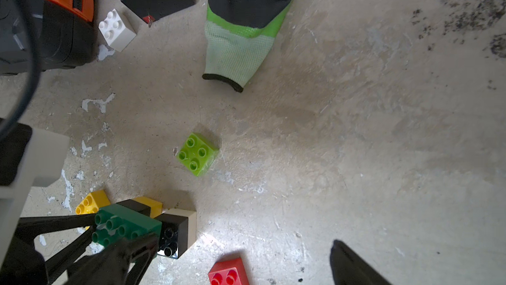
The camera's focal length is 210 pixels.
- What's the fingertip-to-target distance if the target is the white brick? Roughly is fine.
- 27 centimetres
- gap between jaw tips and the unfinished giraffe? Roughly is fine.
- 12 centimetres
